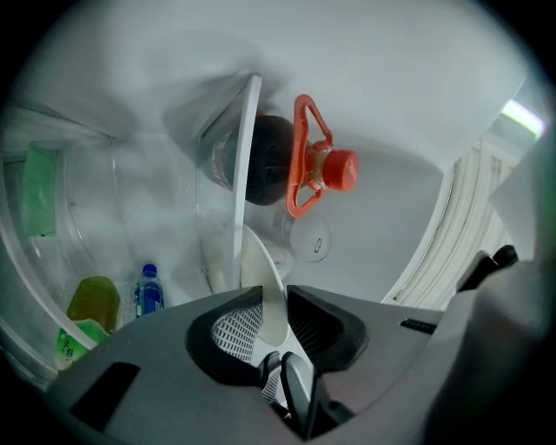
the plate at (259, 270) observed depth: 0.107 m
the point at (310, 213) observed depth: 0.289 m
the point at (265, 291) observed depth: 0.103 m
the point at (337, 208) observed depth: 0.243 m
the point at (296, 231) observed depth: 0.314 m
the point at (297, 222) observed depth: 0.310 m
